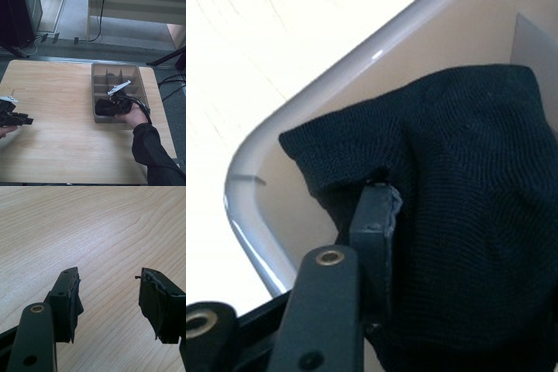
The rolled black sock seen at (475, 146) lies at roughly seven centimetres from the camera.
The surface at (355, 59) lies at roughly eleven centimetres from the camera.
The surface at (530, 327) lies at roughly seven centimetres from the camera.
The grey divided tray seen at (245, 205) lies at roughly ten centimetres from the camera.
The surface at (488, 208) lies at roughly seven centimetres from the camera.
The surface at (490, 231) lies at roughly seven centimetres from the camera.
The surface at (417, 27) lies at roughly ten centimetres from the camera.
